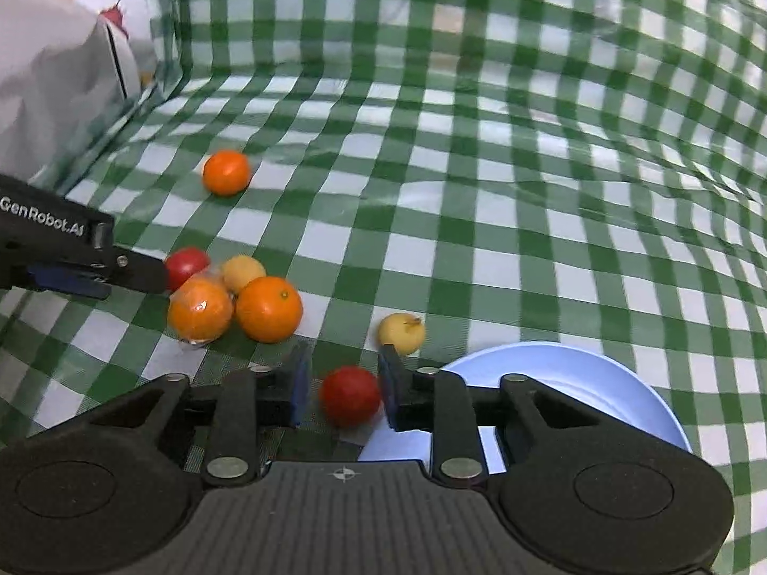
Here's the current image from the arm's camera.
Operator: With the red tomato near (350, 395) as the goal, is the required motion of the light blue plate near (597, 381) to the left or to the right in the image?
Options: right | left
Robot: left
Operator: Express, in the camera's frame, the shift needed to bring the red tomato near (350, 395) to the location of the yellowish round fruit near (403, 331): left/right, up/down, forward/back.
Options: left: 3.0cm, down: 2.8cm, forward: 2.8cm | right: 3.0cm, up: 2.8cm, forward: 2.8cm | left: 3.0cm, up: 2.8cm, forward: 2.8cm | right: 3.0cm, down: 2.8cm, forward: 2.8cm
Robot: right: 3.0cm, up: 2.8cm, forward: 2.8cm
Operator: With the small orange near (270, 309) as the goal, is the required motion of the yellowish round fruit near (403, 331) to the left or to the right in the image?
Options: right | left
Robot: left
